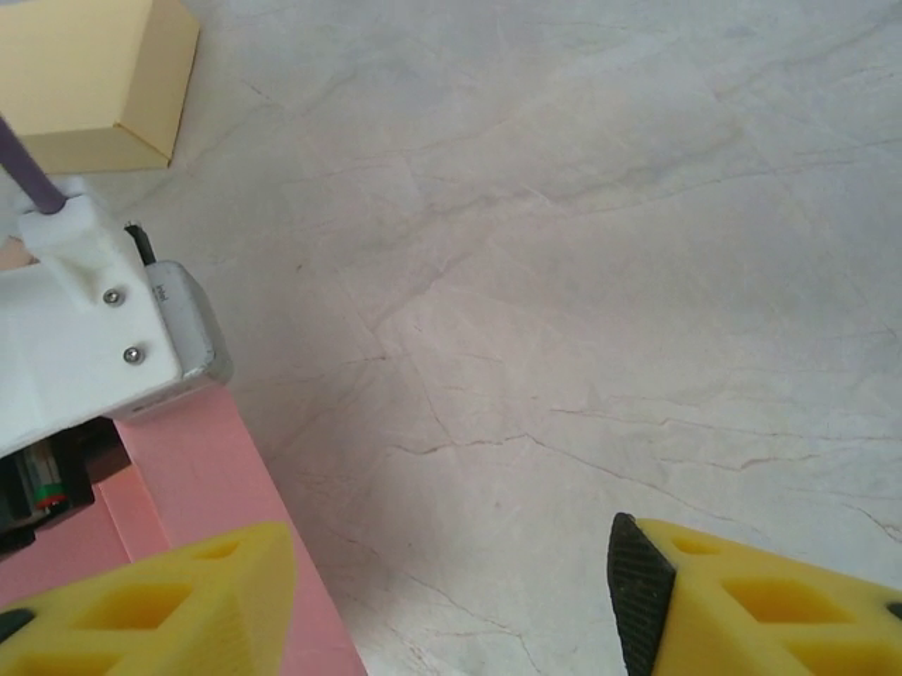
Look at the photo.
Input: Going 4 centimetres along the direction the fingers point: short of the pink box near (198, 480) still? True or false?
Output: True.
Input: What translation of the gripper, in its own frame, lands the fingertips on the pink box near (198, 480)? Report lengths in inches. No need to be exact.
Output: 3 inches to the left / 2 inches down / 3 inches forward.
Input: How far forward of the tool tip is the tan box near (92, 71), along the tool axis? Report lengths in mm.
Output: Around 308 millimetres.
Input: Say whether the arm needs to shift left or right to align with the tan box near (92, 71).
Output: Left.
